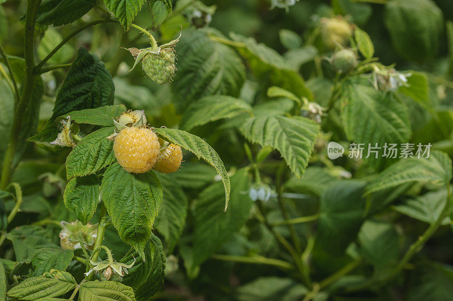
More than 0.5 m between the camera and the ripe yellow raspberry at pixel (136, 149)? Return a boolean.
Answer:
false
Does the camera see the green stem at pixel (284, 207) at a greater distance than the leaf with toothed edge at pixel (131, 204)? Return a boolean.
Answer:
true
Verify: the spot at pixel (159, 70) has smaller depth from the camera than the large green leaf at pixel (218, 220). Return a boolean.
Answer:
true
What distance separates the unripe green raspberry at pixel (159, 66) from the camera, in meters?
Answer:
approx. 0.260 m
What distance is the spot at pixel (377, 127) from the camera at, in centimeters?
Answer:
approx. 35.4 cm
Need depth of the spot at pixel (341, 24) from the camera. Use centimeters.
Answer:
approx. 46.9 cm
